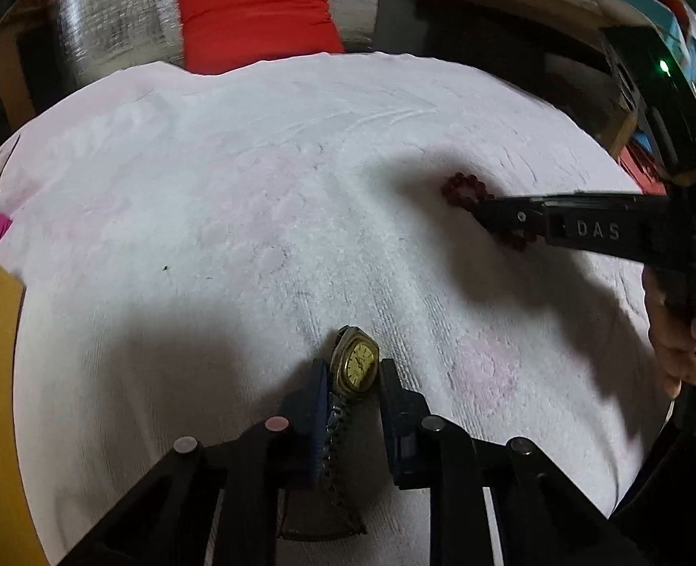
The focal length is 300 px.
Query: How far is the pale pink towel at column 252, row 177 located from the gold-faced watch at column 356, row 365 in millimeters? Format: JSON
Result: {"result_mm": 149}
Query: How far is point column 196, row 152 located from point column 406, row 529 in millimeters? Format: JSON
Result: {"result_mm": 290}
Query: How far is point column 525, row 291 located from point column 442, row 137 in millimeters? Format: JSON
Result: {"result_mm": 158}
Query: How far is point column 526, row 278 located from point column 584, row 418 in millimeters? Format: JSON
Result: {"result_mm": 87}
